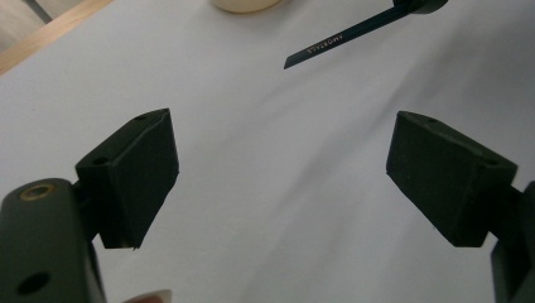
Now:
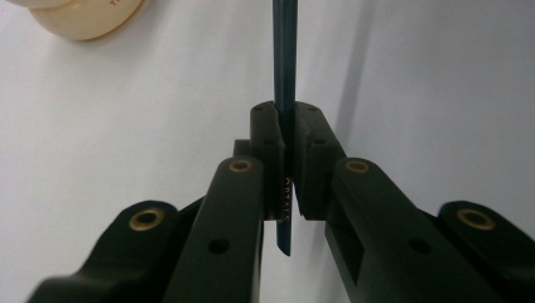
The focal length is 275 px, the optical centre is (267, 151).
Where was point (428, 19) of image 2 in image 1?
[485, 73]
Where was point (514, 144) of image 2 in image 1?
[523, 162]
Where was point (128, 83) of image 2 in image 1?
[252, 46]
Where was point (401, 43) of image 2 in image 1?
[462, 81]
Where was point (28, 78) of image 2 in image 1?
[176, 21]
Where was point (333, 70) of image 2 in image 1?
[408, 82]
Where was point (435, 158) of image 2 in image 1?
hidden
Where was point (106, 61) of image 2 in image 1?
[240, 27]
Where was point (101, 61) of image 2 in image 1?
[236, 26]
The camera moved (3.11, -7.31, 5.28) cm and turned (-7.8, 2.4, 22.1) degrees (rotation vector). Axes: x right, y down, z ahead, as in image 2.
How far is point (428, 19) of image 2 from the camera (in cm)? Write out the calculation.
Match in image 1: (485, 73)
Lens distortion: small
Corrected for the turn = (485, 73) rotated by (7.8, -2.4, -22.1) degrees = (428, -45)
Disparity in y = -45 − 19 = -64 px
Pixels from centre = -45 − 151 = -196 px
Depth = (focal length × move down − pixels from centre × move ahead) / disparity = (275 × (-7.31) − (-196) × 5.28) / (-64) = (-2010.25 − (-1034.88)) / (-64) = -975.37 / (-64) = 15.2 cm
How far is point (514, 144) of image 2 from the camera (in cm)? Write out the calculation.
Match in image 1: (523, 162)
Lens distortion: small
Corrected for the turn = (523, 162) rotated by (7.8, -2.4, -22.1) degrees = (488, 31)
Disparity in y = 31 − 144 = -113 px
Pixels from centre = 31 − 151 = -120 px
Depth = (focal length × move down − pixels from centre × move ahead) / disparity = (275 × (-7.31) − (-120) × 5.28) / (-113) = (-2010.25 − (-633.6)) / (-113) = -1376.65 / (-113) = 12.2 cm
